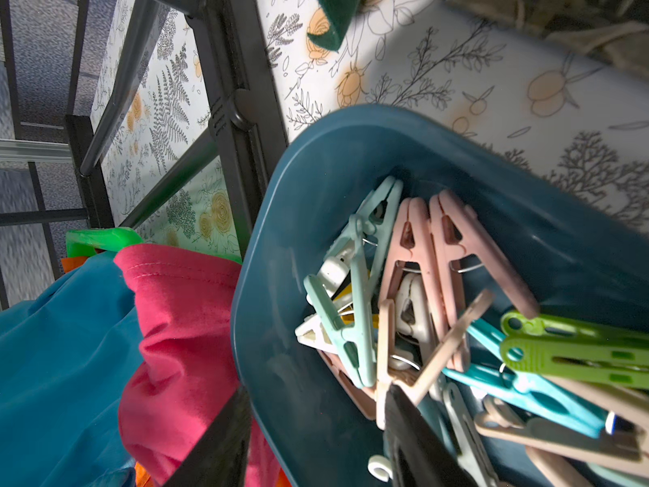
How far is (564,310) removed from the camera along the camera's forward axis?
0.346ft

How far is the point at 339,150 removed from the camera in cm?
10.7

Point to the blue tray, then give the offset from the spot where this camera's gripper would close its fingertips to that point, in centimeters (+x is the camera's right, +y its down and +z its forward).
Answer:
(343, 138), offset (1.0, -8.6, 0.4)

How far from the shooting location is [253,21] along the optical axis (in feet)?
0.620

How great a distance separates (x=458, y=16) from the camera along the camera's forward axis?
0.120 meters

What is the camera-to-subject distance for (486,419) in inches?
4.88

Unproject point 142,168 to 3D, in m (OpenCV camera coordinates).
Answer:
(-0.280, -0.108, 0.409)

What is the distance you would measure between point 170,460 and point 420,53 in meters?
0.226

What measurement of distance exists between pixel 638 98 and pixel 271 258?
148mm

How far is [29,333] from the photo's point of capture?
0.237 meters

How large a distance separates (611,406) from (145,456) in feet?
0.656

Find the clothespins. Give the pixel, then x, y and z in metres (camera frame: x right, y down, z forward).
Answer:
(406, 270), at (0.040, 0.012, 0.136)

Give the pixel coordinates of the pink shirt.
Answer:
(183, 337)

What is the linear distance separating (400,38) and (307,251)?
4.39 inches

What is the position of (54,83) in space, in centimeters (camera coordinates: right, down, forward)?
(-53.8, -29.6, 52.4)

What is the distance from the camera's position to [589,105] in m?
0.099

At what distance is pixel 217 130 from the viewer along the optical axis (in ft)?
0.593

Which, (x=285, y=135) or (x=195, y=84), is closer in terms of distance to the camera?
(x=285, y=135)

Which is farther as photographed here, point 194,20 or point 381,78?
point 194,20

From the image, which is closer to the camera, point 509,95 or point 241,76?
point 509,95
